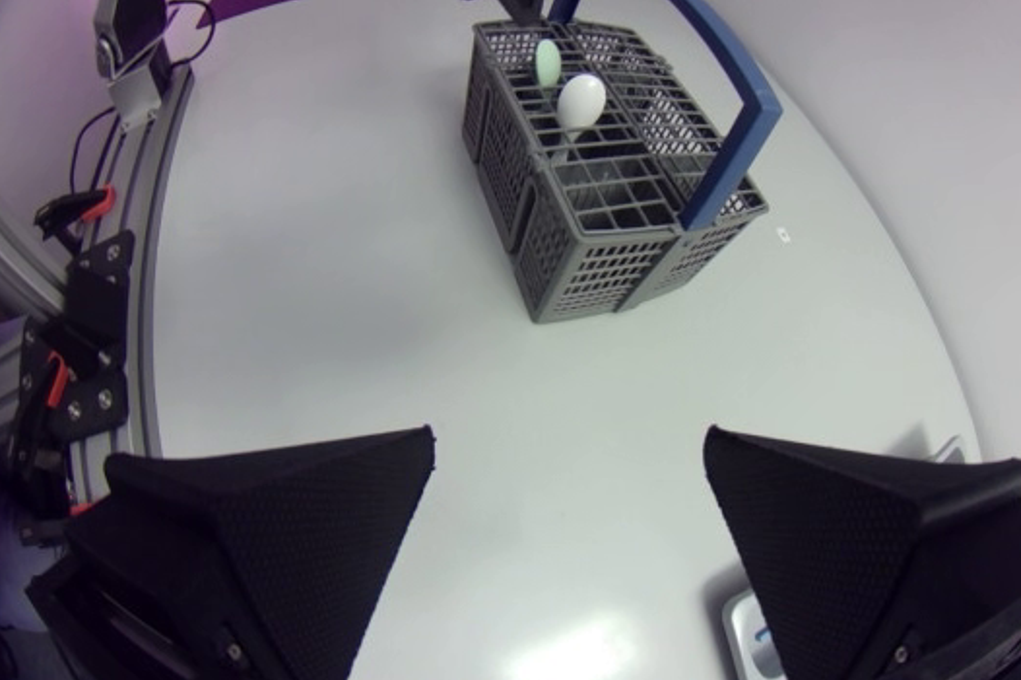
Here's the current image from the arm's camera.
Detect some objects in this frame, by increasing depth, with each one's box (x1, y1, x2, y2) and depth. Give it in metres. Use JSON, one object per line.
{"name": "white plastic spoon", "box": [553, 74, 608, 163], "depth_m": 0.235}
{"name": "light green spoon", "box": [534, 39, 561, 87], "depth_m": 0.244}
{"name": "gray cutlery basket", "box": [462, 21, 767, 323], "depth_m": 0.253}

